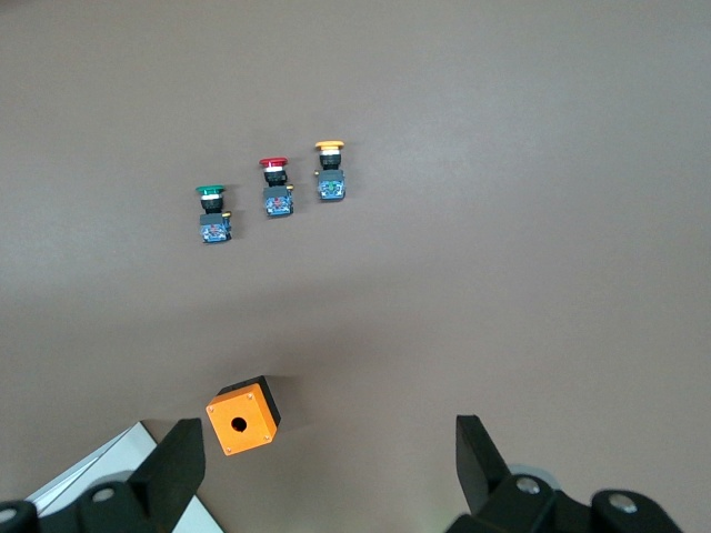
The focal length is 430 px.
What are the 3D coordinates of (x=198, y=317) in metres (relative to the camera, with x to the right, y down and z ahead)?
(-0.240, 0.073, 0.645)

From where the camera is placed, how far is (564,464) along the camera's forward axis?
664mm

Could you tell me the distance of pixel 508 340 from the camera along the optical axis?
63.8 cm

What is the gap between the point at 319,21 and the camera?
1.903 feet

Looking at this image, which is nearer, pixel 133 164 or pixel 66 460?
pixel 133 164

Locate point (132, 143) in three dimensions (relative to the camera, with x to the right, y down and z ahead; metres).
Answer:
(-0.322, -0.178, 0.610)

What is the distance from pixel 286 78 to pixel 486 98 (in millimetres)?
277

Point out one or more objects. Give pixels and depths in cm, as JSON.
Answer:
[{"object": "orange box", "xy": [243, 416], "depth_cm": 59.8}]

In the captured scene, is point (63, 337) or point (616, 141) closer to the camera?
point (616, 141)

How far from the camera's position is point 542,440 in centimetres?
65.9

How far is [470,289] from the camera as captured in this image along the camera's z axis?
24.75 inches

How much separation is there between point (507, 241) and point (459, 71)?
245 mm

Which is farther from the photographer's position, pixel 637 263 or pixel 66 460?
pixel 66 460

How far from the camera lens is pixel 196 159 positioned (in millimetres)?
612

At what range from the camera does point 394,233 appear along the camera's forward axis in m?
0.62

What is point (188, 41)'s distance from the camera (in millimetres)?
588

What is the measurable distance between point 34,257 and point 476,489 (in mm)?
732

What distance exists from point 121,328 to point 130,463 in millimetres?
195
